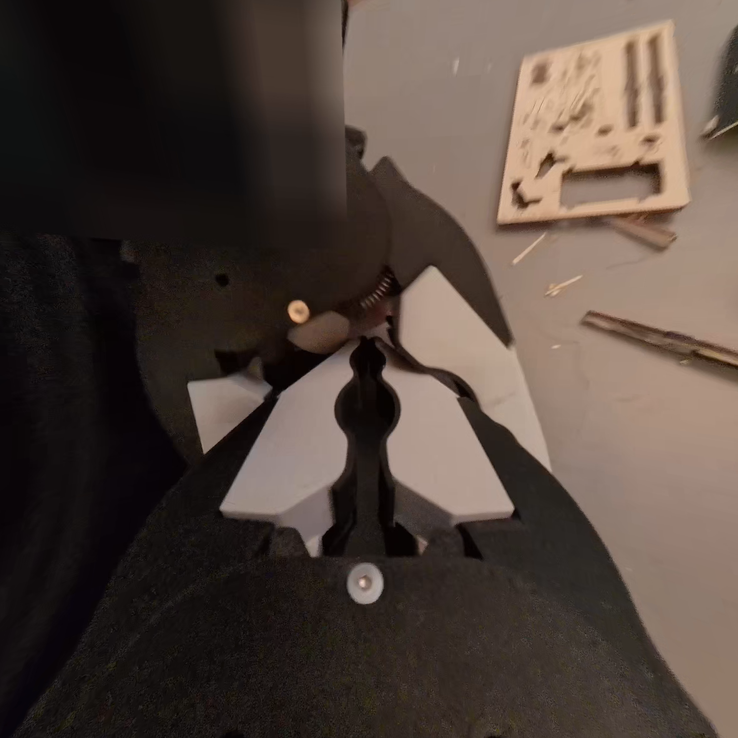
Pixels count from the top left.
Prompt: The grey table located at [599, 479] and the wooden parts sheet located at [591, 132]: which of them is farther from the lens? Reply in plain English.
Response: In this photo, of the grey table located at [599, 479] and the wooden parts sheet located at [591, 132], the more distant one is the wooden parts sheet.

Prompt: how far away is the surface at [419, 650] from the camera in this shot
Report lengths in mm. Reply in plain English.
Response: In camera coordinates, the surface at [419, 650] has a depth of 43 mm.

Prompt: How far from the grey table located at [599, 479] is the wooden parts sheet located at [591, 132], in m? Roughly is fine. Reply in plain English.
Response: The estimated distance from the grey table located at [599, 479] to the wooden parts sheet located at [591, 132] is 0.21 m.

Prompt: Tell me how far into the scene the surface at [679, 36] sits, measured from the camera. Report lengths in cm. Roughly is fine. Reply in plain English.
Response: Measured from the camera, the surface at [679, 36] is 21 cm away.

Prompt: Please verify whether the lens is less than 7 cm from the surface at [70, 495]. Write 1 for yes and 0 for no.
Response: 0

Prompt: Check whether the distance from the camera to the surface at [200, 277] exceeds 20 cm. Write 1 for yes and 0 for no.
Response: 0

